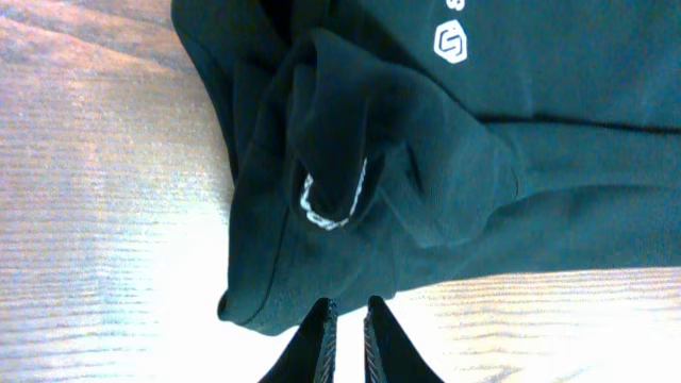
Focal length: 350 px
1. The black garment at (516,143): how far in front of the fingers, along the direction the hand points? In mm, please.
about 124 mm
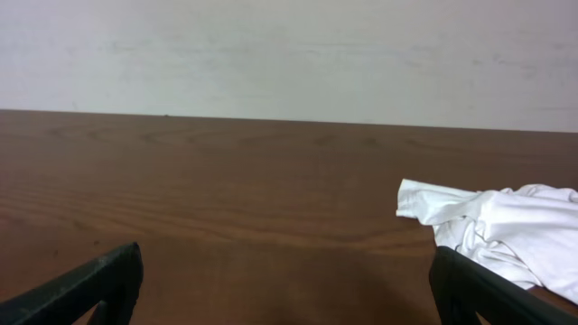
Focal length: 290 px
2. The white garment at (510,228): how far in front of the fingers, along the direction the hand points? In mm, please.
about 179 mm
